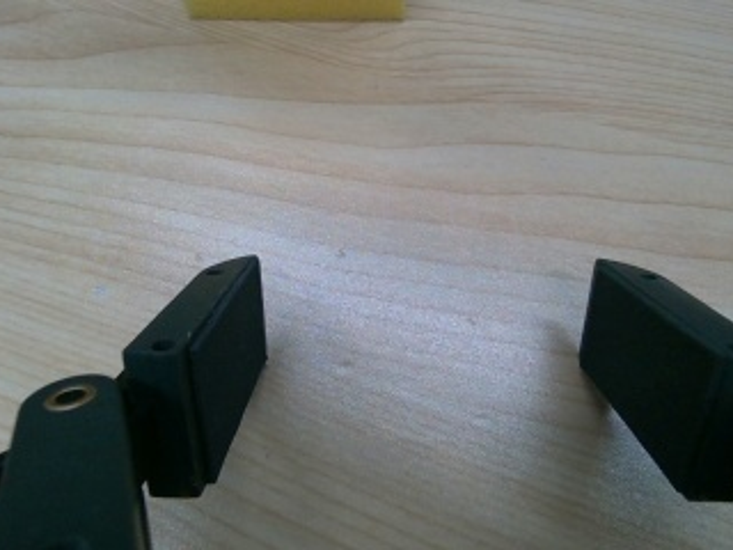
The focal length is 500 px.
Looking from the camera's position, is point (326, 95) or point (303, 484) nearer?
point (303, 484)

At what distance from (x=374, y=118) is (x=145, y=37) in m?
0.079

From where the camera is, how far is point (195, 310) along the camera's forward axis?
0.240 feet

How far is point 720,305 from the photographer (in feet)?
0.358

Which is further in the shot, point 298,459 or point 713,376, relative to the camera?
point 298,459

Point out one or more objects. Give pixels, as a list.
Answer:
- yellow sponge strip (294,8)

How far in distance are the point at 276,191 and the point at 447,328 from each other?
5.5 centimetres

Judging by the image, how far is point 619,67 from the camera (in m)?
0.146

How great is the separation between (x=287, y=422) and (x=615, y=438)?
0.065 m

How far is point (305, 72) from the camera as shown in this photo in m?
0.147

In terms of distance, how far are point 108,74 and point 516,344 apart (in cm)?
13.8

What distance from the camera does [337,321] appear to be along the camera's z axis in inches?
4.31

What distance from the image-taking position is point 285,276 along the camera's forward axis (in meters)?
0.115

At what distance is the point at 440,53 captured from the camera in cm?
15.0

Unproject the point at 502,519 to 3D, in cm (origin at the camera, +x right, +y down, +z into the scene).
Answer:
(2.5, 4.5, 9.0)

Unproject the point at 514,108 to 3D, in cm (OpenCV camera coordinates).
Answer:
(4.2, -4.7, 13.9)

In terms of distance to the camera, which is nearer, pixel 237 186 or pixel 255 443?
pixel 255 443

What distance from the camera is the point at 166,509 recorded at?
0.302 feet
